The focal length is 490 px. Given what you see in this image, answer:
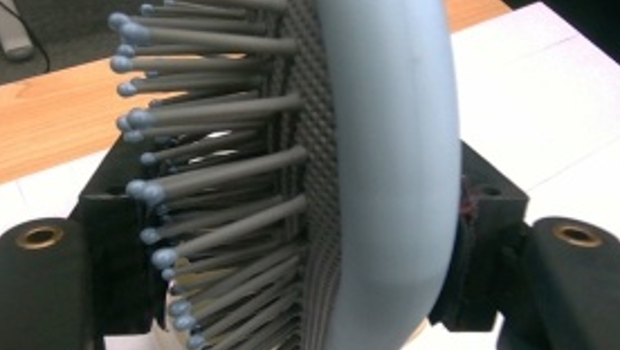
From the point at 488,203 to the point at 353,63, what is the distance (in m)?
0.039

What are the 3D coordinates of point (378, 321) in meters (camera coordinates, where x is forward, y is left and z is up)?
(0.079, -0.011, -0.024)

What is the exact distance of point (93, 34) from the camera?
4.336ft

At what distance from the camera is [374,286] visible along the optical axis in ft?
0.243

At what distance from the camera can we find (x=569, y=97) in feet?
1.389

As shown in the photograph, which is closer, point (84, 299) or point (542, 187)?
point (84, 299)

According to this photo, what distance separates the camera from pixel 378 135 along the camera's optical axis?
0.065 meters

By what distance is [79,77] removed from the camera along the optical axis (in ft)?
1.138

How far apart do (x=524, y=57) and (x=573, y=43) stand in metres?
0.061

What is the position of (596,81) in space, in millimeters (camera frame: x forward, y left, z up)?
(444, -243, 79)

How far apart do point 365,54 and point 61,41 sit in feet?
4.728

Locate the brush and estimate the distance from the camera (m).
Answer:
(389,196), 0.068 m

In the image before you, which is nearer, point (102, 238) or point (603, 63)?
point (102, 238)

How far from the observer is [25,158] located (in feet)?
0.973

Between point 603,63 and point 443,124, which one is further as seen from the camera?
point 603,63

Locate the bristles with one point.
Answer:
(232,220)

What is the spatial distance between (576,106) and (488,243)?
383 millimetres

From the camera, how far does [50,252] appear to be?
70mm

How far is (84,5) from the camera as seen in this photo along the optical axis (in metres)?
1.382
